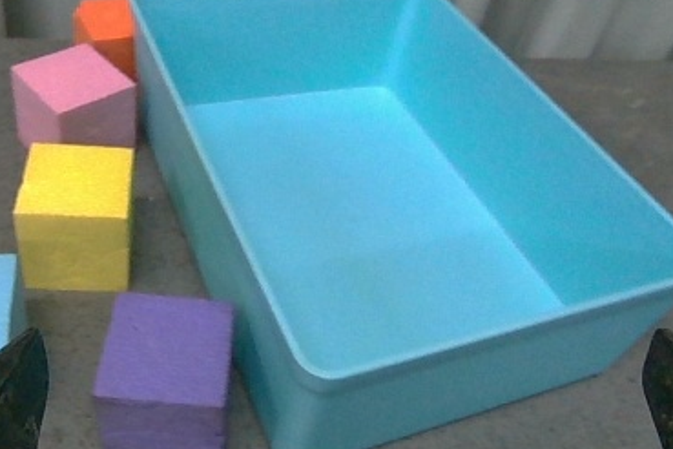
In photo terms, if a rope tied to the pink cube located at (72,95) is pulled leftwards, does the pink cube located at (72,95) move away from the centre or toward the centre? -> away from the centre
Splitting the photo into two halves along a vertical line through the gripper, is the purple cube located at (165,369) missing from the right or left part? -> right
